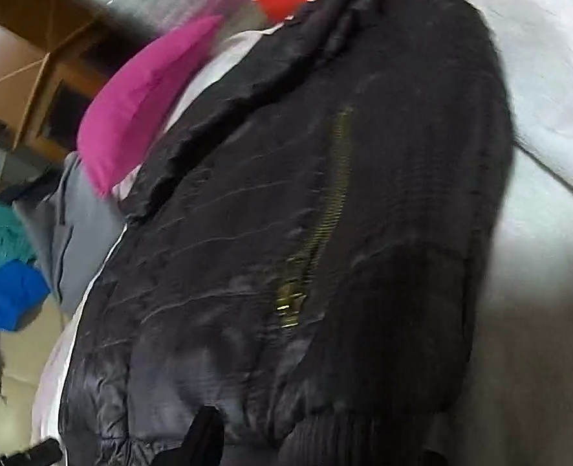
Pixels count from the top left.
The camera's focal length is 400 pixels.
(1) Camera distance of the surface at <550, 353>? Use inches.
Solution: 3.8 inches
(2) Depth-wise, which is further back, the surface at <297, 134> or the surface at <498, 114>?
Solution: the surface at <297, 134>
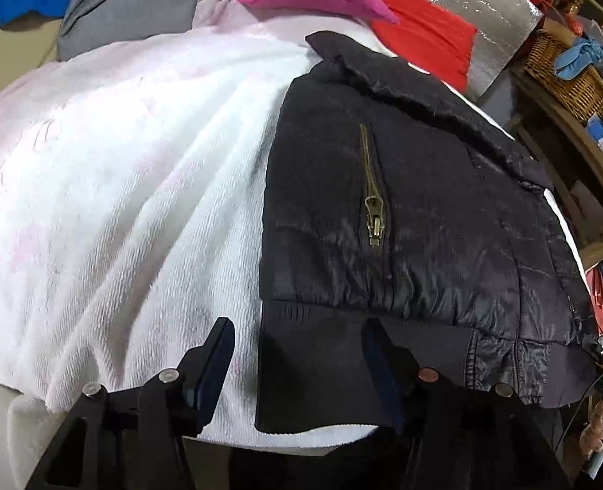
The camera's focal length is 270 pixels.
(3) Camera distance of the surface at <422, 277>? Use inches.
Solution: 6.5 inches
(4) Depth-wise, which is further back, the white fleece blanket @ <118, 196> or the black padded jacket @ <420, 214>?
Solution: the black padded jacket
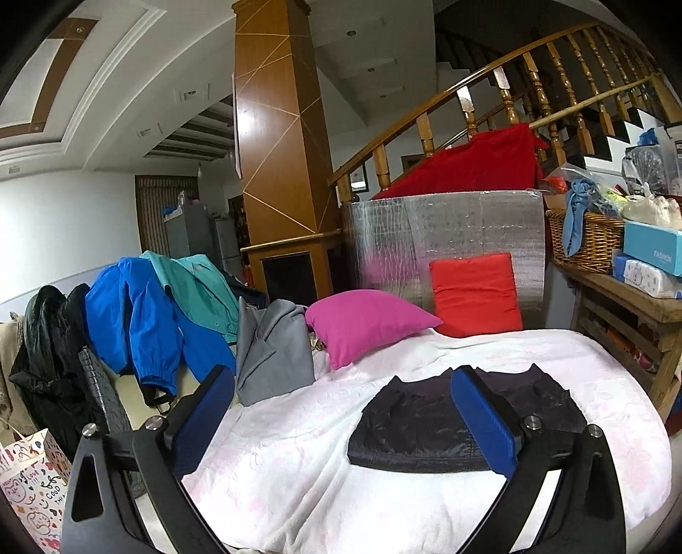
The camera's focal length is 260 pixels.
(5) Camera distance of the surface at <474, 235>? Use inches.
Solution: 43.7 inches
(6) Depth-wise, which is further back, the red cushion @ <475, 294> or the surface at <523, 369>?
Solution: the red cushion @ <475, 294>
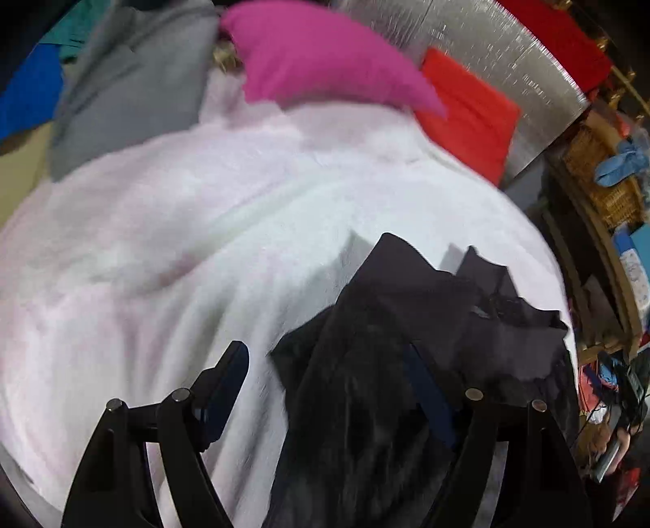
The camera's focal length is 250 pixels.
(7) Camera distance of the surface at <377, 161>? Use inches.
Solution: 15.2 inches
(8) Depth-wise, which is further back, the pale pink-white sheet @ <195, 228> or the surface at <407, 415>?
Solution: the pale pink-white sheet @ <195, 228>
